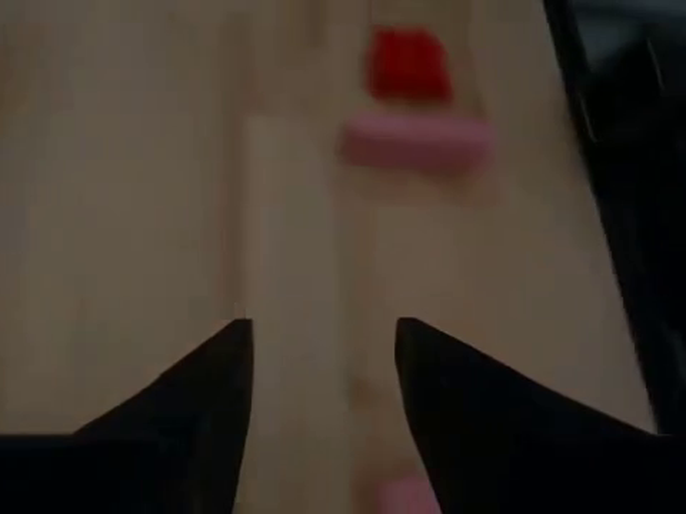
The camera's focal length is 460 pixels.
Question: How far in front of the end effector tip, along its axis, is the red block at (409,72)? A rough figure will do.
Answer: Looks like 184 millimetres.

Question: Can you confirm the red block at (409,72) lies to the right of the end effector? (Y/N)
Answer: Y

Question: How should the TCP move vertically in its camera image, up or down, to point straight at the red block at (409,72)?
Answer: Head up to aim at the red block at (409,72).

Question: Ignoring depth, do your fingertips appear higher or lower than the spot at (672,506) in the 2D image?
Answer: The fingertips are higher in the 2D image.

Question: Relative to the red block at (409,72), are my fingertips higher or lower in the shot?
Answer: In the shot, the fingertips appear lower than the red block at (409,72).

